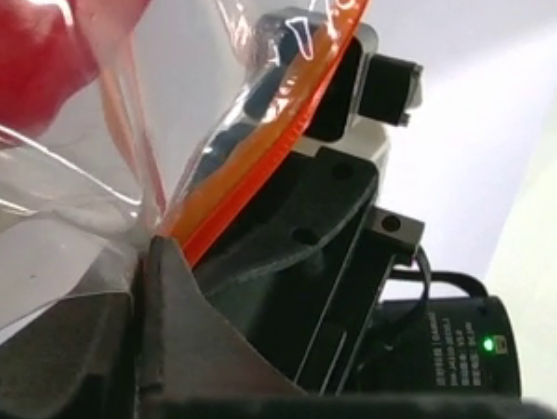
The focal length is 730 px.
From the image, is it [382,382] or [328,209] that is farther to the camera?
[382,382]

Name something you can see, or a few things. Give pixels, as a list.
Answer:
- zipper strip (300, 114)

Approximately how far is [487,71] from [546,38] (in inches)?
3.37

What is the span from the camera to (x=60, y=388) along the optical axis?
72mm

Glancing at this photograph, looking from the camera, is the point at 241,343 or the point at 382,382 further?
the point at 382,382

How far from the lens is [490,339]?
0.300 m

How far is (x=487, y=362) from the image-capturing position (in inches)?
11.63

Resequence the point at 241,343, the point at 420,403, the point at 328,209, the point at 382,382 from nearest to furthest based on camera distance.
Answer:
the point at 420,403 → the point at 241,343 → the point at 328,209 → the point at 382,382

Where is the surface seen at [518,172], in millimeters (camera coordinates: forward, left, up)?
(960, -297, 48)

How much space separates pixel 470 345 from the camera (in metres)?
0.298

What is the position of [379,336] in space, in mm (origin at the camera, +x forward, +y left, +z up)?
(296, -38, -49)

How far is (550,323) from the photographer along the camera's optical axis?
1.085 meters

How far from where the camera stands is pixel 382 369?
0.957 feet

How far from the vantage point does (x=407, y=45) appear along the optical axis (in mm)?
835

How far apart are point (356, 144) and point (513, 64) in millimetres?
691

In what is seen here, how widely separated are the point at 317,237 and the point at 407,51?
67.0 centimetres

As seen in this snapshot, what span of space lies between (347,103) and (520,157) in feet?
2.432

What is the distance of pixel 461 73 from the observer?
87.6 centimetres
